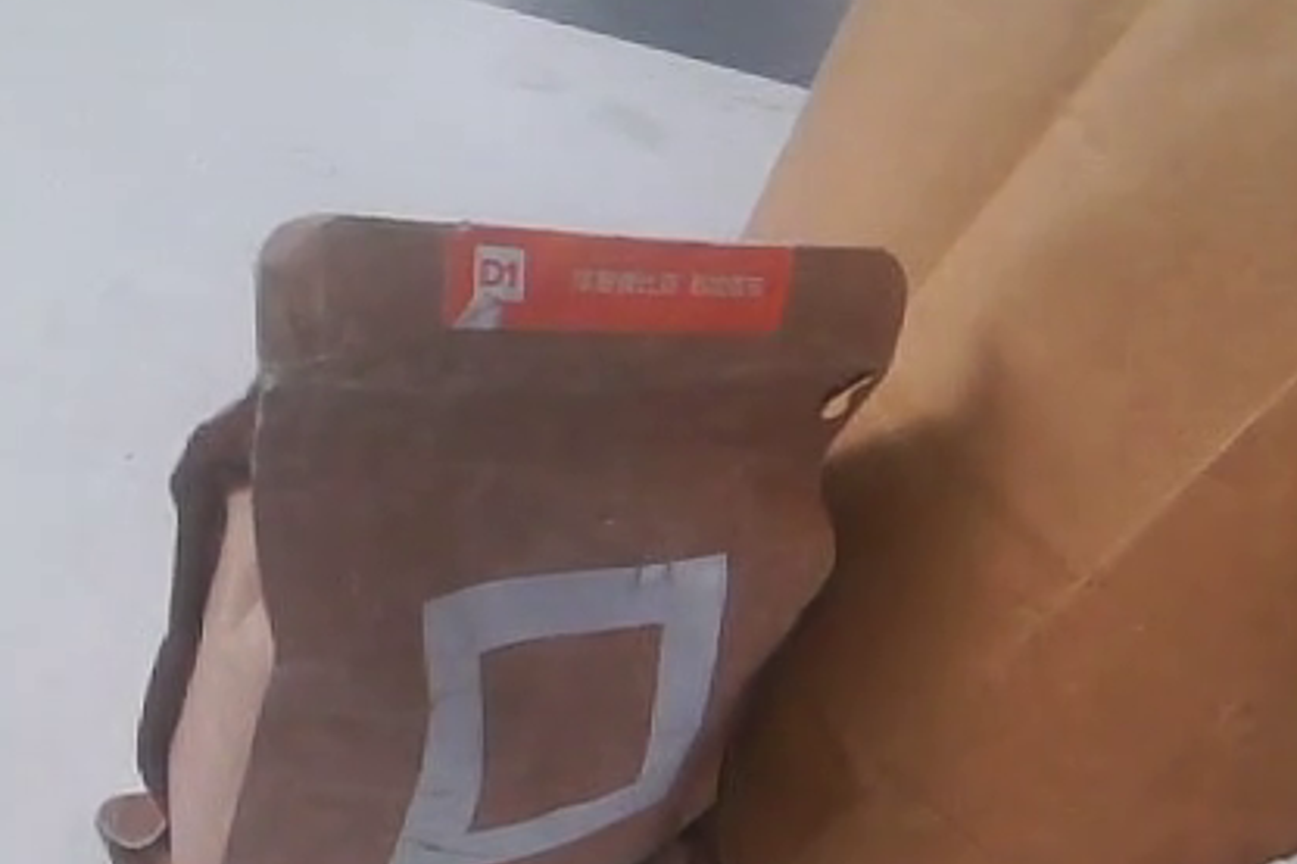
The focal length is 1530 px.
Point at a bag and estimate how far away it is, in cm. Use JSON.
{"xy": [506, 528], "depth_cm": 25.4}
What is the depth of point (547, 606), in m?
0.267
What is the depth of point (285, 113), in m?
0.542
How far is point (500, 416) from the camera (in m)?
0.241
